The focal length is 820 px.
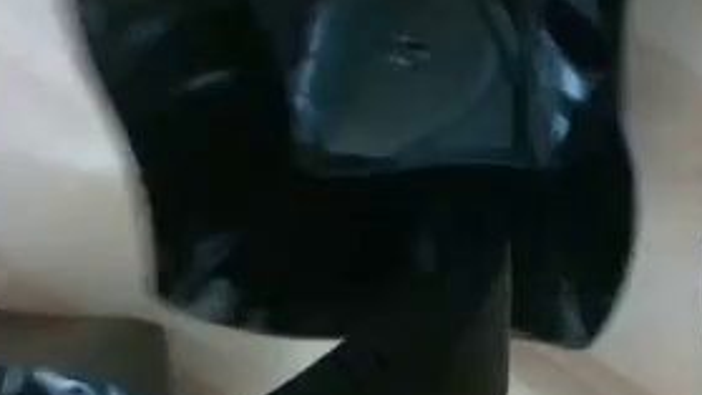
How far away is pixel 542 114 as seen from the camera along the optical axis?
12.8cm

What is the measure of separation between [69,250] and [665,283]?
141mm

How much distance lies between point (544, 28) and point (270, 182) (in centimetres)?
5.4

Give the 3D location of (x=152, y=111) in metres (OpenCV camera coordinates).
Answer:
(-0.032, -0.015, 0.146)

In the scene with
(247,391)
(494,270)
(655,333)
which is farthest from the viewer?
(247,391)

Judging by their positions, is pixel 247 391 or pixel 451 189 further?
pixel 247 391

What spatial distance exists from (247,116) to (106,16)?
0.027 metres

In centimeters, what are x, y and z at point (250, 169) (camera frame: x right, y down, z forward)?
(-1.6, -0.5, 14.6)

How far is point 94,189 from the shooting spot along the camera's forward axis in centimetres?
20.4

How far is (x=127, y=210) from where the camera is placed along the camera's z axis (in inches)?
8.04

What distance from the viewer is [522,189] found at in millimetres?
134

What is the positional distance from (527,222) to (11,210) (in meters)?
0.133

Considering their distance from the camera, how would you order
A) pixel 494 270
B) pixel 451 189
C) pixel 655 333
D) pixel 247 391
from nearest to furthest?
pixel 494 270 → pixel 451 189 → pixel 655 333 → pixel 247 391

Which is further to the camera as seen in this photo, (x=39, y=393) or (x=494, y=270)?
(x=39, y=393)

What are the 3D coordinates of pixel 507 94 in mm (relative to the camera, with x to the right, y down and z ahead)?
(25, -16, 127)

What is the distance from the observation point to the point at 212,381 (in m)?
0.225

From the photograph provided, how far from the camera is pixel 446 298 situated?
8.4 cm

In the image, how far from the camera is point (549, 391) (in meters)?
0.194

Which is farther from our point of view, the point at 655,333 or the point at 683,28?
the point at 655,333

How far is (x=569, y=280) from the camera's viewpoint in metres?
0.141

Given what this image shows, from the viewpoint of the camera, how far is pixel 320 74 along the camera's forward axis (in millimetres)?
134

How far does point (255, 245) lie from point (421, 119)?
0.131ft

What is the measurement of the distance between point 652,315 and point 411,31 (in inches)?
3.59
